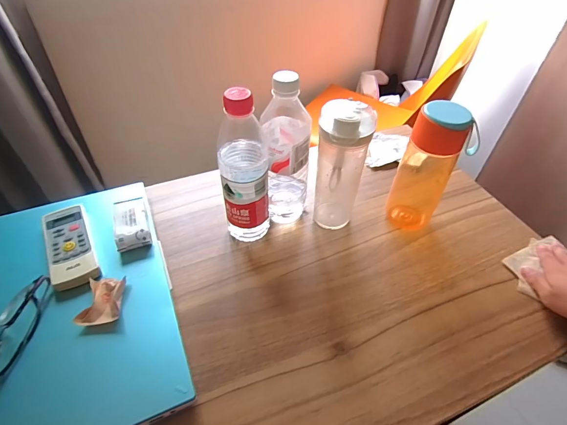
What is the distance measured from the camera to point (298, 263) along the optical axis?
489 millimetres

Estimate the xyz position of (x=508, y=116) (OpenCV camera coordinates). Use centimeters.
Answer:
(84.7, -35.9, 127.1)

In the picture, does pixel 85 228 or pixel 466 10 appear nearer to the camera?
pixel 85 228

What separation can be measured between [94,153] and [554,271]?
1313 millimetres

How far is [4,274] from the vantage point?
1.673 ft

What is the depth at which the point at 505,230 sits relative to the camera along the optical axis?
536mm

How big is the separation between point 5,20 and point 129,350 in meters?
0.927

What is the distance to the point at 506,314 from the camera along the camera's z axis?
17.39 inches

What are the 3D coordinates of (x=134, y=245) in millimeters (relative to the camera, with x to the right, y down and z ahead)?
(-202, 45, 459)

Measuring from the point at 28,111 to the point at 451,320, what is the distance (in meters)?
1.134

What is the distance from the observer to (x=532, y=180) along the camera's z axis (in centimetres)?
126.3

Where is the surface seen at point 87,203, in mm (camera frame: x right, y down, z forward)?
(-296, -13, 510)

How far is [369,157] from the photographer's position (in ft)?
2.156

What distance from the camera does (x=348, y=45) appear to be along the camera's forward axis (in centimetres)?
152.3

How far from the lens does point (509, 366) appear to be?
1.288ft

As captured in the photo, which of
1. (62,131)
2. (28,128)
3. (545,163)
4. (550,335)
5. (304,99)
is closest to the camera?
(550,335)

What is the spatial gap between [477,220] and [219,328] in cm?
43.7

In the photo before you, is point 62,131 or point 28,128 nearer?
point 28,128

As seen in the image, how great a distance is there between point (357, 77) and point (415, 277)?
1358mm

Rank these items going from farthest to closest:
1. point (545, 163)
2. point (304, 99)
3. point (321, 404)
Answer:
point (304, 99)
point (545, 163)
point (321, 404)

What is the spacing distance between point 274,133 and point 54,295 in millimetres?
354

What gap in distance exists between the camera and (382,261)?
1.606 feet

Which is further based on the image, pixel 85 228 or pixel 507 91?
pixel 507 91
